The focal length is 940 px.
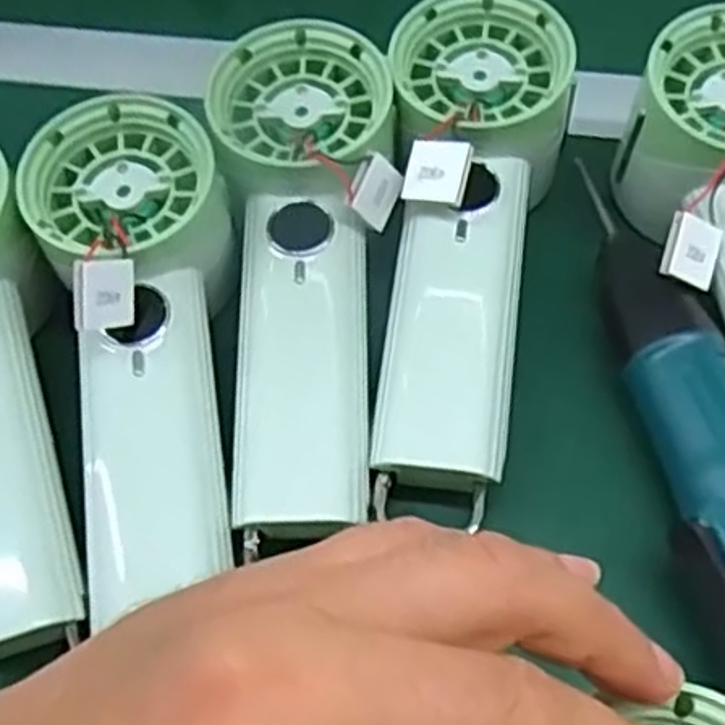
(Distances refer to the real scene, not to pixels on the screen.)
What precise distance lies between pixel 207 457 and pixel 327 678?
0.458 ft

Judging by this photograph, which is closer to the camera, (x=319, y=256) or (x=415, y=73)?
(x=319, y=256)

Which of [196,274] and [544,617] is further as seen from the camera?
[196,274]

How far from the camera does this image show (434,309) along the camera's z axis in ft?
0.989

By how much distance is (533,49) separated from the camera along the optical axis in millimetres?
336

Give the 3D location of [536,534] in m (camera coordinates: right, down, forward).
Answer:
(0.057, 0.056, 0.305)

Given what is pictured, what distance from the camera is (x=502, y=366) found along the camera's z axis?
29.5cm

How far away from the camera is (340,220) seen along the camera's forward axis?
30.8cm

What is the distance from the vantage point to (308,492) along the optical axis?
10.74 inches

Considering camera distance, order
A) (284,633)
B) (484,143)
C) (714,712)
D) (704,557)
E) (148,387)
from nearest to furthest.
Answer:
(284,633), (714,712), (704,557), (148,387), (484,143)

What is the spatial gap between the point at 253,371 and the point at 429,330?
0.057m

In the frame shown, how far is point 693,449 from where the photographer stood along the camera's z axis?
271mm

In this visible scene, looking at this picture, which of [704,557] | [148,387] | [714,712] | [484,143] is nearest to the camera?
[714,712]

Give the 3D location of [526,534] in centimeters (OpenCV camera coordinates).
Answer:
(5.3, 5.6, 30.4)

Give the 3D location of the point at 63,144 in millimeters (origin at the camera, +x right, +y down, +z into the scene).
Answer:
(-99, -72, 310)

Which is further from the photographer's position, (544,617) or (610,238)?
(610,238)

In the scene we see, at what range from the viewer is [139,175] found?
1.020ft

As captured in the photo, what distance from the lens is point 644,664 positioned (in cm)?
19.0

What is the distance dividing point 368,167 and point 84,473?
5.09 inches

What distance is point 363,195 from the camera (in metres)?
0.303

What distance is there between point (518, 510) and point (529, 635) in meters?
0.138

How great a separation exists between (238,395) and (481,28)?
16.1 cm

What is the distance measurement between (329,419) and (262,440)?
0.021 metres
